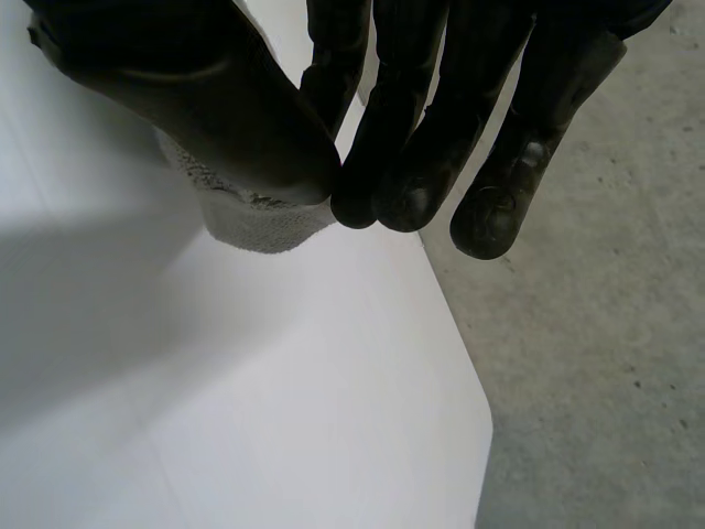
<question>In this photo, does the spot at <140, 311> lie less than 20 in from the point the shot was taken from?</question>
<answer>yep</answer>
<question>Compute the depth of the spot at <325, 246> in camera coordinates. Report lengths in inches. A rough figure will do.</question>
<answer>17 in</answer>
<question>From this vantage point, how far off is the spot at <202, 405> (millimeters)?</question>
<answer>233 mm</answer>
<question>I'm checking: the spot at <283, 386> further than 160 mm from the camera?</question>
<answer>yep</answer>
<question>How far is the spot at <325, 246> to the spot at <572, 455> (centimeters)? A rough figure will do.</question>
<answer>54 cm</answer>
